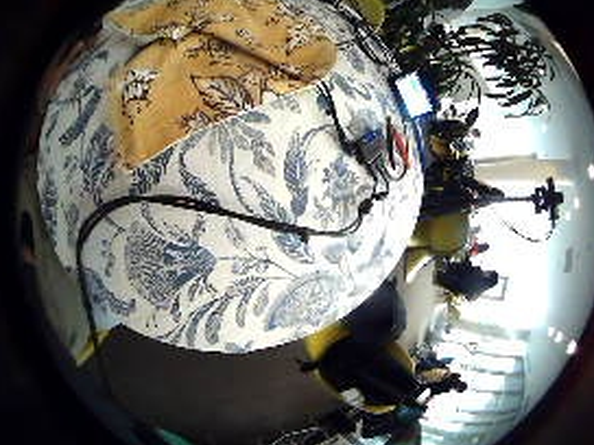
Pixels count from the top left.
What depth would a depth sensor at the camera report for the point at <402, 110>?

roughly 291 millimetres

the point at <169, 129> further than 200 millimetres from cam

no

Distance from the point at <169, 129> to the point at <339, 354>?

roughly 882 millimetres

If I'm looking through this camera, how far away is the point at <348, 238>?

roughly 227 millimetres

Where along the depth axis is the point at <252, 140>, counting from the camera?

roughly 152 millimetres

